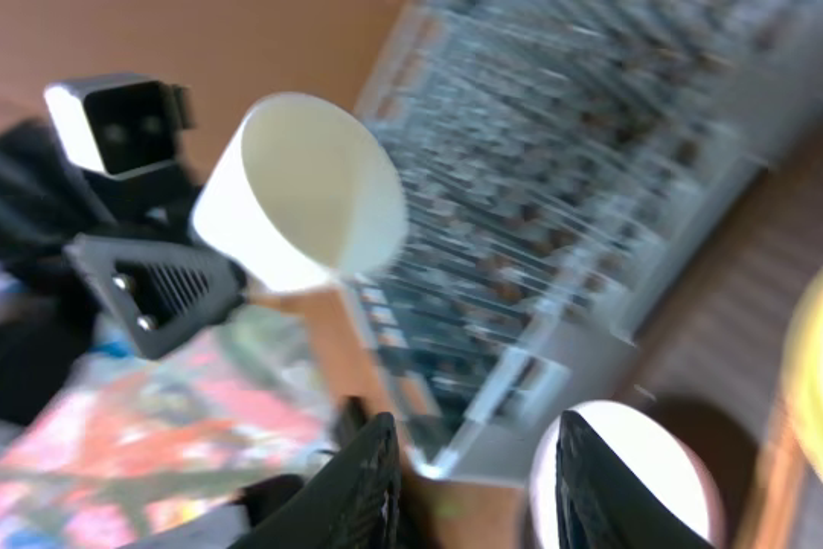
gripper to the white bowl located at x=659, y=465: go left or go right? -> right
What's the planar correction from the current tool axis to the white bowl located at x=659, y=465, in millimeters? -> right 108 millimeters, then down 149 millimeters
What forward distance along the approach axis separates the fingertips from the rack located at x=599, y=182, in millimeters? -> 354 millimeters
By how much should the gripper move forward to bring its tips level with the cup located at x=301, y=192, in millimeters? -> 113 millimeters
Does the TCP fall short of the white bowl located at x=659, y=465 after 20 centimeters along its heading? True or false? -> false
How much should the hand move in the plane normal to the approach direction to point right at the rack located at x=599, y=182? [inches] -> right 4.3 inches, then down 1.4 inches
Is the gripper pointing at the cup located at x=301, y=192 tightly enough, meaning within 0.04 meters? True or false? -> false
